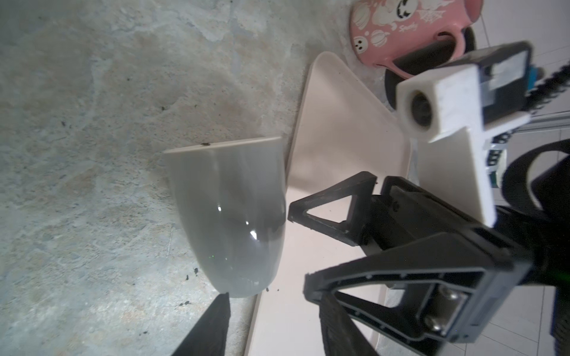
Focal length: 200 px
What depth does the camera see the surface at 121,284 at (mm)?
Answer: 149mm.
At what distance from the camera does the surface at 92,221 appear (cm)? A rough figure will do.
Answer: 14cm.
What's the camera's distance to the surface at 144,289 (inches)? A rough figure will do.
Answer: 6in.
